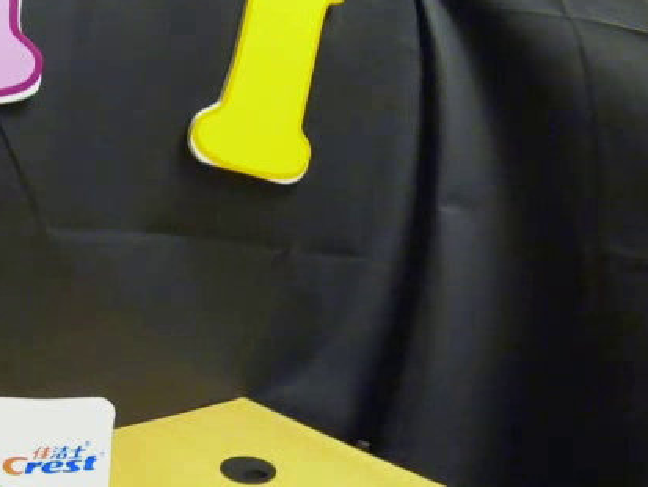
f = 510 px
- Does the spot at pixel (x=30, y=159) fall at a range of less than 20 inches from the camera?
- Yes
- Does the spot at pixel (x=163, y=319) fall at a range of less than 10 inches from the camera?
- No
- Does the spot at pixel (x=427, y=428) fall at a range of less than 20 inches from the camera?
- No
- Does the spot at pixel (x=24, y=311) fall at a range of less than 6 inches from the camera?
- No
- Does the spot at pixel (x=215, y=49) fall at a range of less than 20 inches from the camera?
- Yes
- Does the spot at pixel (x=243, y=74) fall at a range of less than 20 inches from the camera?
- Yes
